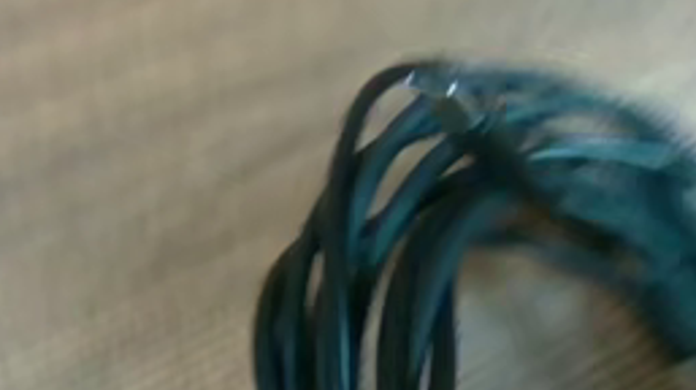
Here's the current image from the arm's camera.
Looking at the surface at (464, 71) and the surface at (74, 353), what sits nearer the lens is the surface at (74, 353).
By my estimate, the surface at (440, 117) is 157 mm from the camera.
In camera coordinates, the surface at (670, 20) has a depth of 205 mm.
The surface at (515, 366) lies at roughly 163 mm from the camera.
The surface at (380, 106) lies at roughly 177 mm from the camera.
The distance between the camera and the surface at (31, 131) comes out to 162 mm.
